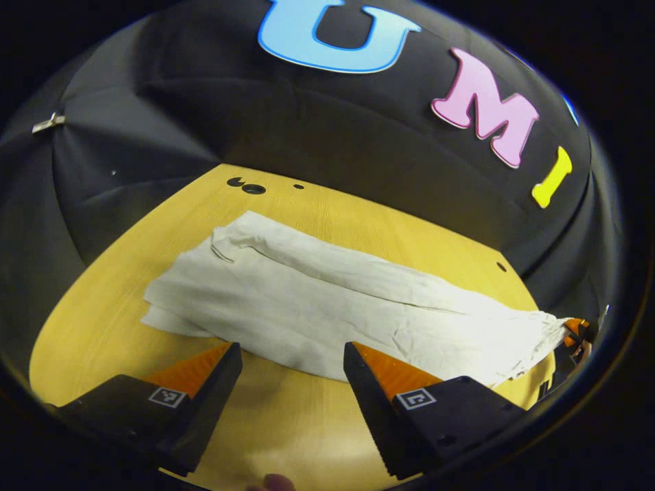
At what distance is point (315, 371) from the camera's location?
0.16 m

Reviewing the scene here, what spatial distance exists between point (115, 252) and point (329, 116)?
0.49 meters

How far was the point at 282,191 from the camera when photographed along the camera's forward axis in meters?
0.49

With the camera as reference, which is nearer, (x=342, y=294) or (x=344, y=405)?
(x=344, y=405)

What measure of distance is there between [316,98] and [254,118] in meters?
0.16

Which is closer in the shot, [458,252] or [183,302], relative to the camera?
[183,302]

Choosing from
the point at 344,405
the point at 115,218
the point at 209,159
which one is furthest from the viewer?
the point at 209,159

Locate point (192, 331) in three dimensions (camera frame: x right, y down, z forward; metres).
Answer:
(-0.119, 0.090, 0.156)

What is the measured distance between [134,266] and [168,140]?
1.423ft

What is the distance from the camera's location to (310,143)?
18.56 inches

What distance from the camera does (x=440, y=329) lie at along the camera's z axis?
0.799 ft

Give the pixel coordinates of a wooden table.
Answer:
[91, 320]

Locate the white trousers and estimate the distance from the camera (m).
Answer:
(337,307), 0.236 m

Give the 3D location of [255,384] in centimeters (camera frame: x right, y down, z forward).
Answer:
(-5.4, 13.0, 13.7)

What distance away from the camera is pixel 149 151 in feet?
1.20

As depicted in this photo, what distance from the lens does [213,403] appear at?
0.208 feet

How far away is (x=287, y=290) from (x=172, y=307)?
0.412 feet

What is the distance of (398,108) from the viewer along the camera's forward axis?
1.202 feet

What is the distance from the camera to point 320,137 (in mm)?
453

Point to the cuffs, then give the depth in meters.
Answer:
(166, 310), 0.159 meters
